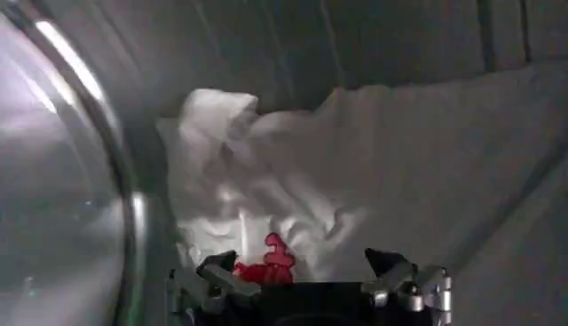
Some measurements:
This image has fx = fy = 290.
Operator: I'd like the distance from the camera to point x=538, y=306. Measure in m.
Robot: 0.230 m
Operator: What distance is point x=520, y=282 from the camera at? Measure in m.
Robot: 0.233 m
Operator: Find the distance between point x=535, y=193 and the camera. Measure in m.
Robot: 0.231 m
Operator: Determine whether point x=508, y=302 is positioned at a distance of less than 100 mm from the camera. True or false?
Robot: false
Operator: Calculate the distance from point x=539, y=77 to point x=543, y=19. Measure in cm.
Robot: 4.3 cm
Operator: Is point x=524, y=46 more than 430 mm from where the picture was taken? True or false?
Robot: false
